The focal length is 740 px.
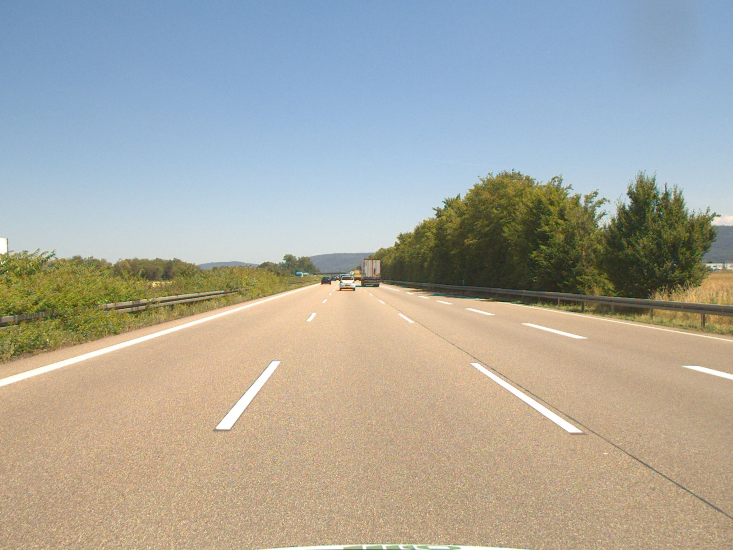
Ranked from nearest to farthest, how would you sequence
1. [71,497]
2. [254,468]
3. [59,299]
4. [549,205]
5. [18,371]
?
[71,497] → [254,468] → [18,371] → [59,299] → [549,205]

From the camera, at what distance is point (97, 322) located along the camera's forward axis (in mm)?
17785

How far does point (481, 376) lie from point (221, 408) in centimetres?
450

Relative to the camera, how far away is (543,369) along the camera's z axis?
12541 mm

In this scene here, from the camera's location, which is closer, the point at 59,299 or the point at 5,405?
the point at 5,405

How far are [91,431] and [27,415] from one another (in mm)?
1382

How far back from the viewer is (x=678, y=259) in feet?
105

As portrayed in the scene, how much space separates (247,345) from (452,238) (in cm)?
6130

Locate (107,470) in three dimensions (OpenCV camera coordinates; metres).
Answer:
(-2.04, 1.46, 5.82)

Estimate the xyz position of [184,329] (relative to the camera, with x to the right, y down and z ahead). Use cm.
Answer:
(-515, 147, 2094)

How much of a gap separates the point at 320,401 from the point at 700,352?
33.1ft

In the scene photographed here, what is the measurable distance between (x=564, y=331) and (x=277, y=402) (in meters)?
14.3

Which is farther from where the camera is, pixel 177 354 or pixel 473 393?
pixel 177 354

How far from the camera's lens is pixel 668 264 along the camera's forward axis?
98.9 ft

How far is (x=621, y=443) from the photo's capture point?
22.9 ft

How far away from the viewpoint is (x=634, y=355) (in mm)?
14818

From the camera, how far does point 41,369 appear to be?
11977mm

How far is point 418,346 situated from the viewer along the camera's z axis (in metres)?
16.7

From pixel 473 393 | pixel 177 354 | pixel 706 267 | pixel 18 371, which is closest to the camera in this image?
pixel 473 393

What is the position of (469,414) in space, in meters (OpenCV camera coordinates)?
(1.16, 1.50, 8.38)

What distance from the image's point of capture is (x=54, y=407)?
8.63 metres

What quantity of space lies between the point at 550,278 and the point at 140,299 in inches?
1056

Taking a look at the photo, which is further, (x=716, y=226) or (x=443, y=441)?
(x=716, y=226)
